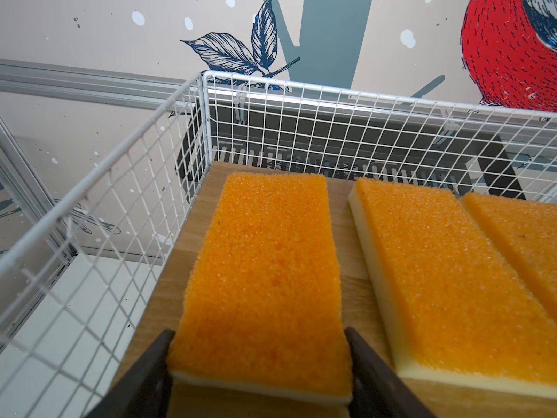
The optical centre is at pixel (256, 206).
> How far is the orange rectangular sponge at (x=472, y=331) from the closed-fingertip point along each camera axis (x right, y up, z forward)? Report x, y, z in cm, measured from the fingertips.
(9.2, 0.0, 0.5)
